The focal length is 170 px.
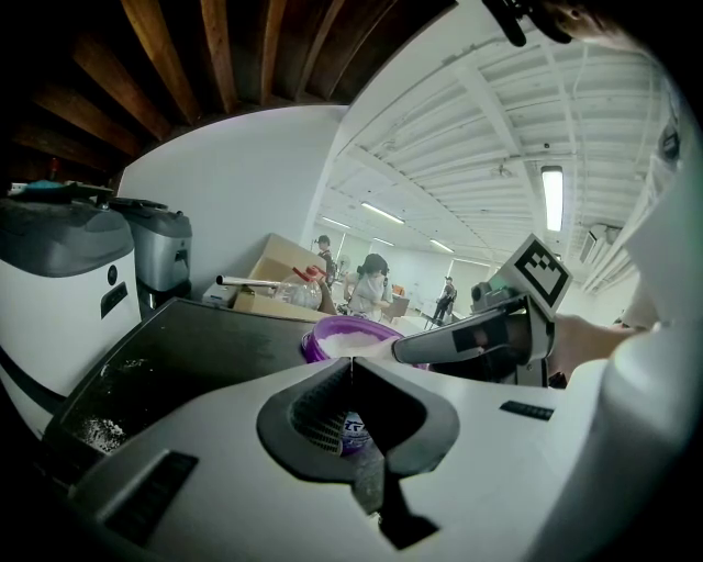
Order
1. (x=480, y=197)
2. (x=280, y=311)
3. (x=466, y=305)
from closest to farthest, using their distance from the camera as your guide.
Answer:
1. (x=280, y=311)
2. (x=480, y=197)
3. (x=466, y=305)

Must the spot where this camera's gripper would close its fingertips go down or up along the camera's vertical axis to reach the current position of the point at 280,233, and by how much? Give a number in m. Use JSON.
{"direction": "up", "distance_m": 0.438}

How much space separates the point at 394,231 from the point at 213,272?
465.4 centimetres

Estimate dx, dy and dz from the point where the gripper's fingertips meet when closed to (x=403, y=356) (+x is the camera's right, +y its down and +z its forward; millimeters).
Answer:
(43, 21, 35)

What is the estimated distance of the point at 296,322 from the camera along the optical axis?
54.4cm

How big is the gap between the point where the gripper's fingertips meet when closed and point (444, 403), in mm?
68

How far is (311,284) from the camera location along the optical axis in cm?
83.7

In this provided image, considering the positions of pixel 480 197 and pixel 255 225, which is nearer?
pixel 255 225

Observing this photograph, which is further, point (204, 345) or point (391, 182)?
point (391, 182)

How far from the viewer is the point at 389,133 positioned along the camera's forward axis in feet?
5.117

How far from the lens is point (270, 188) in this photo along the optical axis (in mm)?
1172

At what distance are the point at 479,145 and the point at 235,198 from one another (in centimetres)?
239.2

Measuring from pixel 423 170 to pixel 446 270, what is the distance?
300.0 cm

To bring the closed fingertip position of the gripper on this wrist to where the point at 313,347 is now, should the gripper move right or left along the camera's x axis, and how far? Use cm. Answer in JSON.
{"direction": "left", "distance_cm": 5.1}

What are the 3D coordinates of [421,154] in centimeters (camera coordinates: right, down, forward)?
(91.7, -160.6, 175.4)

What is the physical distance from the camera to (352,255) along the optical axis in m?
5.177

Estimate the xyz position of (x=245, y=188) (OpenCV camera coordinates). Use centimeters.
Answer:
(-81.5, -70.4, 107.6)

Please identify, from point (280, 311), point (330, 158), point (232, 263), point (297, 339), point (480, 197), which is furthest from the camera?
point (480, 197)

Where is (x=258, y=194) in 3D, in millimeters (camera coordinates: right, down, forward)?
(-726, -666, 1142)

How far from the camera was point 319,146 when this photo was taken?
1.246m

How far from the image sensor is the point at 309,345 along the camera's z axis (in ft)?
0.653

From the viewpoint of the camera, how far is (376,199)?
3.636 m

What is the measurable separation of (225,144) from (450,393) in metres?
1.672

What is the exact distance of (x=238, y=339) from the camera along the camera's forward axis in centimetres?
35.1

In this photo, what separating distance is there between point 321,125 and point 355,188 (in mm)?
2341

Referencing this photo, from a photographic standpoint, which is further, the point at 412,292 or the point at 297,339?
the point at 412,292

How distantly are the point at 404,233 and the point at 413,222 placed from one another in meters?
0.536
